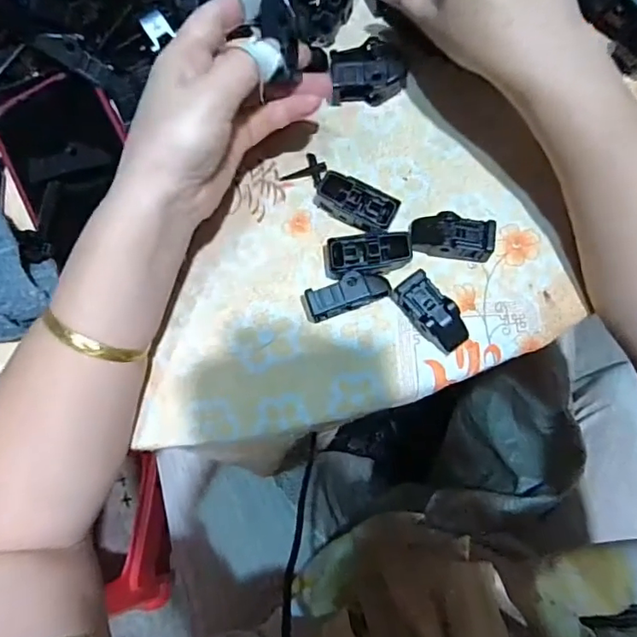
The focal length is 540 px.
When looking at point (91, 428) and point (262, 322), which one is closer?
point (91, 428)

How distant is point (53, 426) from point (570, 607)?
0.953 ft

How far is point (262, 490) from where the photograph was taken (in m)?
0.54

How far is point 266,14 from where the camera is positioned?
0.27 meters

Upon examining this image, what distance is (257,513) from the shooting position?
535mm

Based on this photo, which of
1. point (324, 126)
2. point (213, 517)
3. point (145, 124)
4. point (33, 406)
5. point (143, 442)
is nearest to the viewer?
point (145, 124)

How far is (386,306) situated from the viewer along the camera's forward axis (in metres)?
0.33

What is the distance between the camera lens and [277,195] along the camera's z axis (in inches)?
13.72

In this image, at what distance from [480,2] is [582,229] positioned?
13.1cm

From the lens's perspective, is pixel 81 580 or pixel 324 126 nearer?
pixel 81 580

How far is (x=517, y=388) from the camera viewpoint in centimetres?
58.7

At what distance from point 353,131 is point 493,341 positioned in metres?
0.16

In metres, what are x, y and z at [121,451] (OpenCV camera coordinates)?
(-0.112, 0.076, 0.307)

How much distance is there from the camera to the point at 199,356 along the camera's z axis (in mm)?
326

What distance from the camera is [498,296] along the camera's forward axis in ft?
1.07

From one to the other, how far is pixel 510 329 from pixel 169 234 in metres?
0.20

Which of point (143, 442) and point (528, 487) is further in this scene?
point (528, 487)

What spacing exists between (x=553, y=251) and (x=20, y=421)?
0.32 metres

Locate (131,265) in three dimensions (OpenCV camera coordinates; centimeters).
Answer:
(-9.1, -2.6, 26.3)

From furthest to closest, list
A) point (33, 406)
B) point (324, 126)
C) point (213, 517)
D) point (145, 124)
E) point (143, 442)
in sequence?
point (213, 517)
point (324, 126)
point (143, 442)
point (33, 406)
point (145, 124)

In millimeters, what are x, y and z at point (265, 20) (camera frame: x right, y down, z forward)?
(-27, -152, 275)

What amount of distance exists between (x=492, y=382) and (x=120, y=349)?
18.82 inches

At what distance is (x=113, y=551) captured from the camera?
3.560 ft
